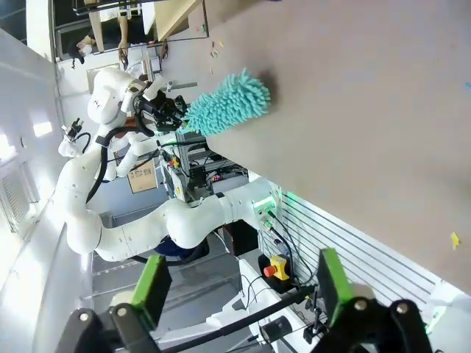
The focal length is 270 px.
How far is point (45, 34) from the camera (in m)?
3.007
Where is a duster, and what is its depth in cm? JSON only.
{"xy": [229, 107], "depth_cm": 57.4}
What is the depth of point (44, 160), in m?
2.960
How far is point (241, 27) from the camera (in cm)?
57.1
